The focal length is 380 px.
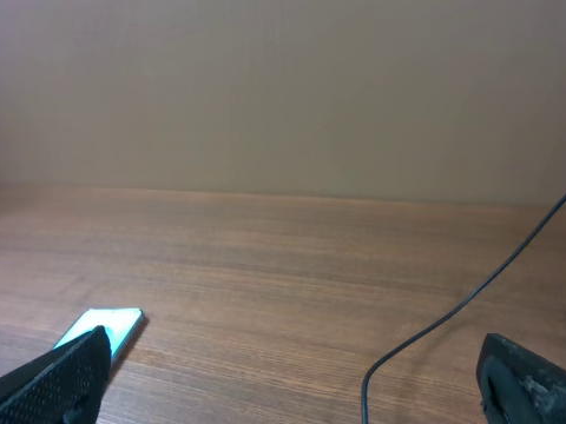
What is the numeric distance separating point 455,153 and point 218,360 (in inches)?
17.13

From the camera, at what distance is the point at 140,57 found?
63.8 cm

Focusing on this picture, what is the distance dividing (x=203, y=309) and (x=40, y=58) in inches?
23.56

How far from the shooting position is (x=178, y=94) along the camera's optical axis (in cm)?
64.7

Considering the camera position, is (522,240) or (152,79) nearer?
(522,240)

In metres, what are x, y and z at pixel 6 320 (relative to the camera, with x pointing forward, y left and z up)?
(0.417, 0.297, -0.117)

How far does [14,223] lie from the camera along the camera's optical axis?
2.164 ft

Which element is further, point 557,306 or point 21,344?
point 21,344

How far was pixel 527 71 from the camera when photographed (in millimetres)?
480

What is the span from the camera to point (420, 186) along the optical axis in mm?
591

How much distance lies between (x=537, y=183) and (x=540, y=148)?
0.167 feet

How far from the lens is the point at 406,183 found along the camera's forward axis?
23.43 inches

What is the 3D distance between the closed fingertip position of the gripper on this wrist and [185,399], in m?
0.252

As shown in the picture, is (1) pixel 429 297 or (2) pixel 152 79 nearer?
(1) pixel 429 297

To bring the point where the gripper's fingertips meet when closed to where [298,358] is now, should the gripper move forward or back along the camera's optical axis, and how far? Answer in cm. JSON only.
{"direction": "forward", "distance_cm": 23.8}

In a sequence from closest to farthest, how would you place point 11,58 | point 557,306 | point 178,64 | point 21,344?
1. point 557,306
2. point 21,344
3. point 178,64
4. point 11,58

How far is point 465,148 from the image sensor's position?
54.6 cm

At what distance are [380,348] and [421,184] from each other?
329 millimetres

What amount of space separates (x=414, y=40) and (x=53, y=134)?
69.0 centimetres

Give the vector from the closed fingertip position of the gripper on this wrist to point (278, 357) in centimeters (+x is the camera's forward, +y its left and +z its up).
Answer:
(24.1, 0.6, -9.3)

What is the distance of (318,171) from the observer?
24.90 inches

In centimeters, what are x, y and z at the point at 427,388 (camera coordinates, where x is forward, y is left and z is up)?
(29.3, -11.3, -13.7)

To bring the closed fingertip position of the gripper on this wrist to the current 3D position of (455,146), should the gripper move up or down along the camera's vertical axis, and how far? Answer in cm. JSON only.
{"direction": "up", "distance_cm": 13.0}

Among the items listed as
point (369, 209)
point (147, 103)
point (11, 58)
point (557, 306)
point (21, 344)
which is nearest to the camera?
point (557, 306)

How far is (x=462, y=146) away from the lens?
21.47 inches

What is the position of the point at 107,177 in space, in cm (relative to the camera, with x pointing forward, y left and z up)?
(77.7, 35.1, 7.0)

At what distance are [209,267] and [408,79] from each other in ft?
1.225
